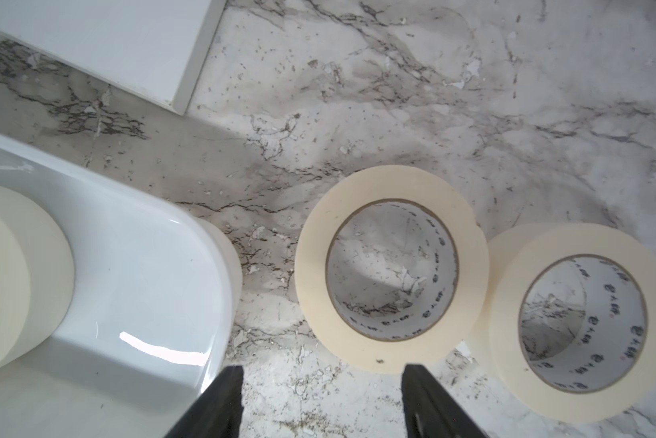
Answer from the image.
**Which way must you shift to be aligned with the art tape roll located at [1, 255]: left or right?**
Left.

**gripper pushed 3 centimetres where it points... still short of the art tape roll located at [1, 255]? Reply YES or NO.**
YES.

